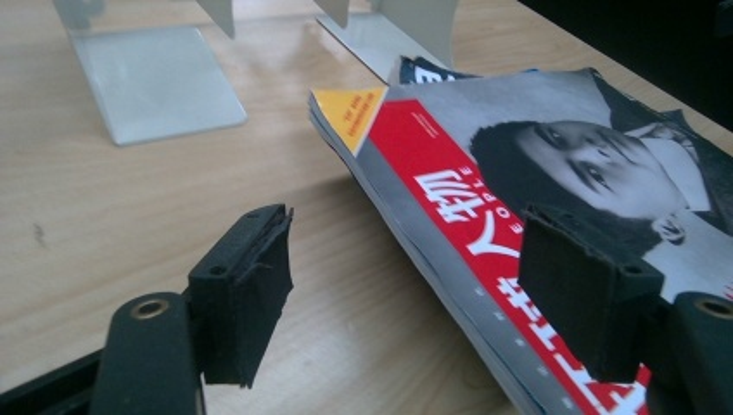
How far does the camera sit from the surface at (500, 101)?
25.0 centimeters.

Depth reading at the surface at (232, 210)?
21.9 centimeters.

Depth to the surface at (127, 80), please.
26.5 centimeters.

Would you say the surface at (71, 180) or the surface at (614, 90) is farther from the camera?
The surface at (614, 90).

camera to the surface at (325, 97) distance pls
20.1 centimeters.

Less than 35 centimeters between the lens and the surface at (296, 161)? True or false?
True.

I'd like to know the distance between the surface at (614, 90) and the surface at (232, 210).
30.5 centimeters.

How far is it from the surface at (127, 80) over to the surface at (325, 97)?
16.5 centimeters.

